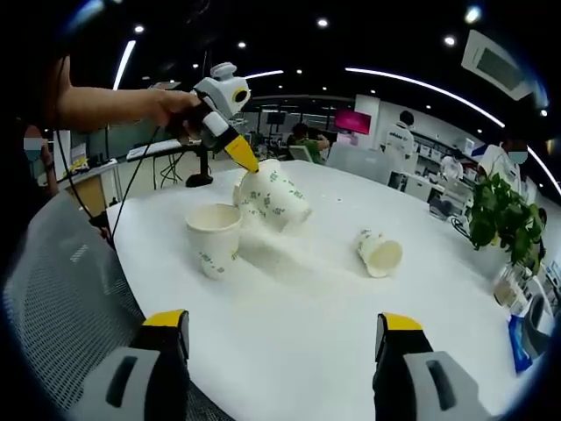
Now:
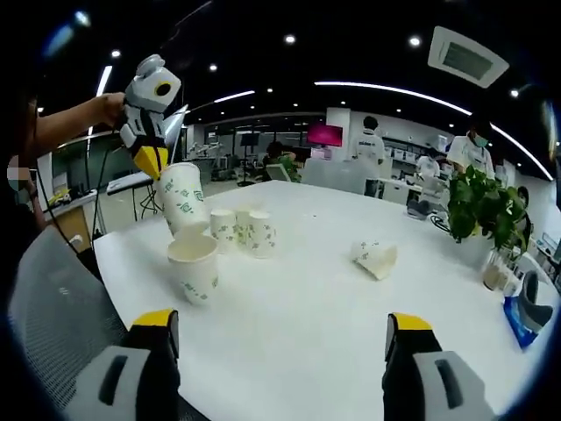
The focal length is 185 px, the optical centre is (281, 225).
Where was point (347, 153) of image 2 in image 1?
[374, 142]
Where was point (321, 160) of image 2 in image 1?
[346, 146]
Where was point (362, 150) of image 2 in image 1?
[392, 141]
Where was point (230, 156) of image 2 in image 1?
[254, 133]
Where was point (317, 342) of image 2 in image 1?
[330, 328]
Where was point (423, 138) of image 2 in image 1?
[451, 138]
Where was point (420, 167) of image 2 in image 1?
[444, 166]
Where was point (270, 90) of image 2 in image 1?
[299, 71]
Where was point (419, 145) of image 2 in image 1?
[446, 144]
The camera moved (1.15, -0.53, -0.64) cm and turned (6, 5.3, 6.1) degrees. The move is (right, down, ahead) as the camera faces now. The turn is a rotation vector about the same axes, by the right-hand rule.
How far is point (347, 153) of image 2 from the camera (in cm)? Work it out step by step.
Same point in image 1: (374, 142)
Lens distortion: too large to triangulate
Estimated depth ≈ 468.1 cm
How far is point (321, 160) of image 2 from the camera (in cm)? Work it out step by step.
Same point in image 1: (346, 146)
Lens distortion: too large to triangulate
Estimated depth ≈ 121.1 cm
